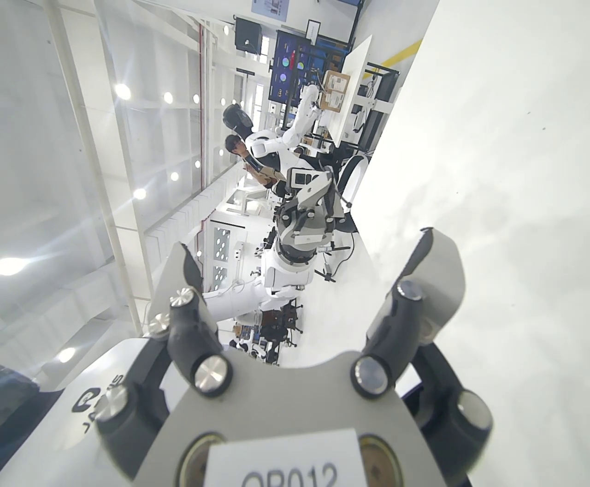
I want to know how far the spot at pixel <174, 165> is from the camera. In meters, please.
5.184 meters
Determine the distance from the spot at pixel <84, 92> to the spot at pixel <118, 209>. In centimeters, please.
189.5 centimeters
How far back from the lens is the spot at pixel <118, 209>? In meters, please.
3.940 meters
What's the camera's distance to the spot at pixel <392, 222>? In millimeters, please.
399 millimeters
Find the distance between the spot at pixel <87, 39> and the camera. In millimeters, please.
2860 millimeters
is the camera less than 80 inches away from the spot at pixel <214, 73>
No
